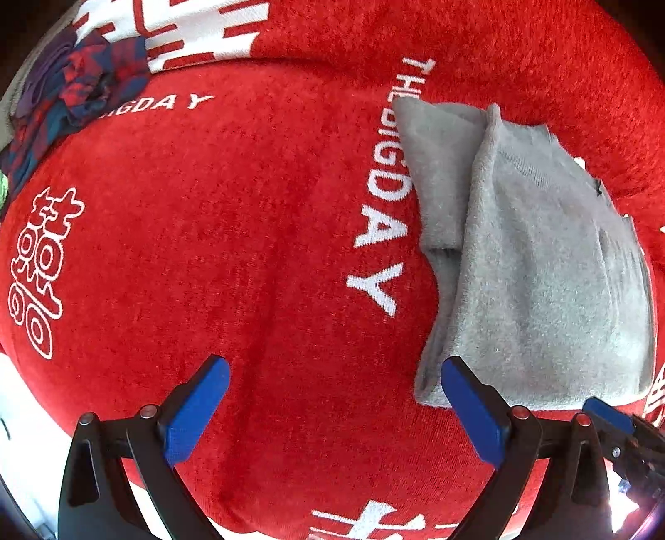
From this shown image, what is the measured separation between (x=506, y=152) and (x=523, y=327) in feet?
0.57

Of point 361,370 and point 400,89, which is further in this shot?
point 400,89

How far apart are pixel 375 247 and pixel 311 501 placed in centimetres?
20.1

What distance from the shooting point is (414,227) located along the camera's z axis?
17.8 centimetres

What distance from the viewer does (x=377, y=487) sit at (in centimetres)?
14.3

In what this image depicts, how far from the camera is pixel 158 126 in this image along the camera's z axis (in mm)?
178

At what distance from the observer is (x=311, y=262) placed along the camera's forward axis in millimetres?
181

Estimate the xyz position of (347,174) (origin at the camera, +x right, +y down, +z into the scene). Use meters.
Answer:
(0.011, -0.090, 0.198)

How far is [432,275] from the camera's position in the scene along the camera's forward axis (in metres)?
0.17

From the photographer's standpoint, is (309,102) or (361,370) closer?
(361,370)

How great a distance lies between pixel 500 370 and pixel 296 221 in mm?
185

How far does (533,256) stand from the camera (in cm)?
16.3

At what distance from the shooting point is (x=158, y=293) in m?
0.16

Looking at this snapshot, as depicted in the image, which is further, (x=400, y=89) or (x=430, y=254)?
(x=400, y=89)

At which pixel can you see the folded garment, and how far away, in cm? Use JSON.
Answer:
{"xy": [540, 258], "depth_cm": 16.2}

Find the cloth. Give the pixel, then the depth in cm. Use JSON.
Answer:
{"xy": [249, 249], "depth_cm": 17.8}

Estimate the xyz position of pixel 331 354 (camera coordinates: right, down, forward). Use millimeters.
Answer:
(-2, 47, 165)

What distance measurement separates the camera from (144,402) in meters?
0.14

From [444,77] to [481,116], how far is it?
0.06m
